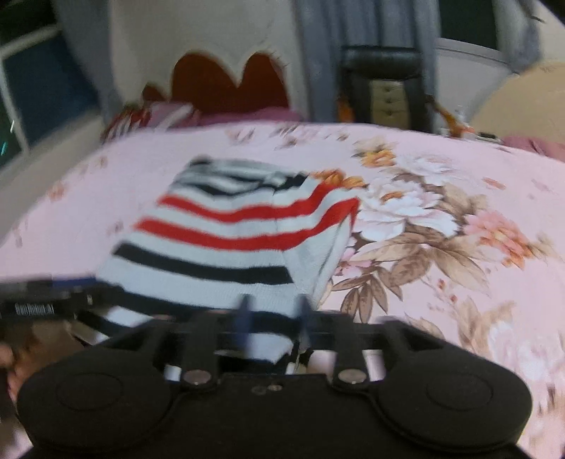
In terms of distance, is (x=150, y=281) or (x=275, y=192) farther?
(x=275, y=192)

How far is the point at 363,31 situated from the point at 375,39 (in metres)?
0.084

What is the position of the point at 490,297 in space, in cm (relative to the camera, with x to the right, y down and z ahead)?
(19.9, 5.2, 18.6)

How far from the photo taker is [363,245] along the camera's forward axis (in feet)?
0.856

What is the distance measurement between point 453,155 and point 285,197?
32.8 cm

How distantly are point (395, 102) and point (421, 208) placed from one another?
1173 mm

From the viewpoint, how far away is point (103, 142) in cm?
155.4

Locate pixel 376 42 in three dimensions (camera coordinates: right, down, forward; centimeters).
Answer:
(54.7, -112.2, 109.5)

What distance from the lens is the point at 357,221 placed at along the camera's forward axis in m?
0.289

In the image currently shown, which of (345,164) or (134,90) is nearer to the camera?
(345,164)

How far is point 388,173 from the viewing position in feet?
1.181

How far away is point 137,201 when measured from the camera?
41.3 centimetres

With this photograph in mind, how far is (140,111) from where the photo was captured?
1.465 m

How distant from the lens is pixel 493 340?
0.158m

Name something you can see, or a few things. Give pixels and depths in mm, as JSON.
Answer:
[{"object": "striped pillow", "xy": [159, 117], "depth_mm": 1445}, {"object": "sweater", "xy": [240, 226], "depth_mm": 254}]

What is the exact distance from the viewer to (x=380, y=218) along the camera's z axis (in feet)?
0.960

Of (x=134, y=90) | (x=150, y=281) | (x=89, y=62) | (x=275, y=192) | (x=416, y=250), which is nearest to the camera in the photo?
(x=150, y=281)

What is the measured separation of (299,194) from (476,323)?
0.224 m
